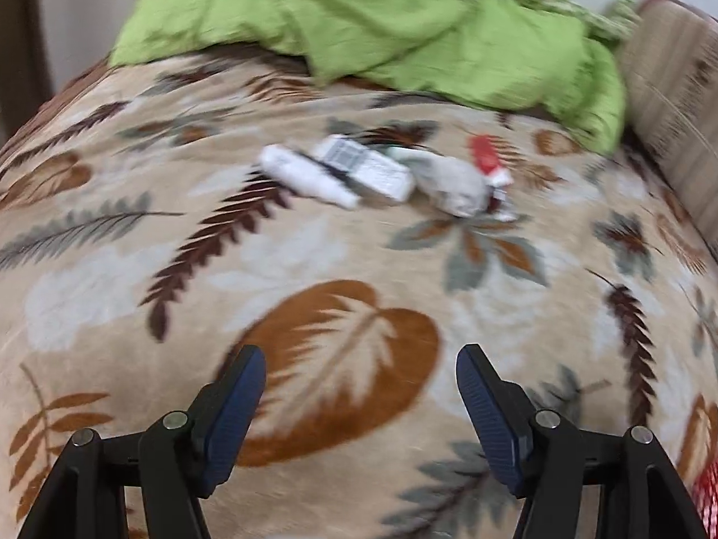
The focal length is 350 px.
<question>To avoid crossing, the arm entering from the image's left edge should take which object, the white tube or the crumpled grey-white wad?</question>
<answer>The white tube</answer>
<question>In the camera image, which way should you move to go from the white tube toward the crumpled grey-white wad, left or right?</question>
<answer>Right</answer>
